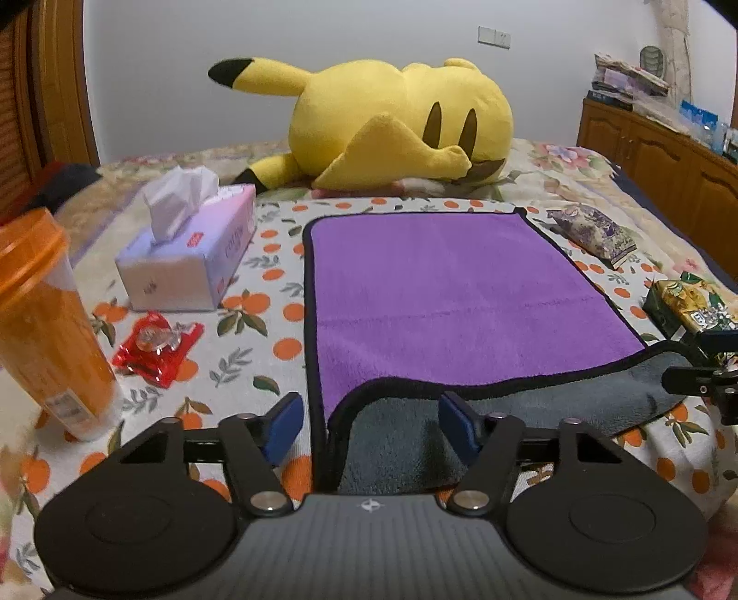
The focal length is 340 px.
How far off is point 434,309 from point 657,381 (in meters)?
0.198

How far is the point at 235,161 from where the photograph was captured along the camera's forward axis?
0.669 metres

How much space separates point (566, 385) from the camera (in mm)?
205

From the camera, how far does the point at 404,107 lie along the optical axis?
18.20 inches

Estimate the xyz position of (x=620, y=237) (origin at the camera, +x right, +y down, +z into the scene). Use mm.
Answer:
(354, -116, 386)

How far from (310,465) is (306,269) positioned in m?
0.189

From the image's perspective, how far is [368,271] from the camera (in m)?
0.310

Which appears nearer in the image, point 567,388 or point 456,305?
point 567,388

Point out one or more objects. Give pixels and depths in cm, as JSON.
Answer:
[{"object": "tissue box", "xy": [189, 259], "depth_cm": 23.3}, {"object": "orange-print cloth", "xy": [258, 323], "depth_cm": 25.7}, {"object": "towel", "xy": [461, 296], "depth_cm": 29.0}, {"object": "yellow plush toy", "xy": [397, 125], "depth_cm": 40.0}]

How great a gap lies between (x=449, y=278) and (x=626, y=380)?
181 mm

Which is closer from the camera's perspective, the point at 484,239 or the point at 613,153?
the point at 484,239

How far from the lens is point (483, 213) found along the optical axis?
17.06 inches

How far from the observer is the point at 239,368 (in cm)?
22.3

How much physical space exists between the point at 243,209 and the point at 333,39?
4.531ft

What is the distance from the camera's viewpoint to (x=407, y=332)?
25.2 cm

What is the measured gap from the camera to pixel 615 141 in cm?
122.4

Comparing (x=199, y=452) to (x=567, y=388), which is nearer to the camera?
(x=199, y=452)

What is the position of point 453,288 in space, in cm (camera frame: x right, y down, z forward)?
(7.2, -2.7, 29.7)
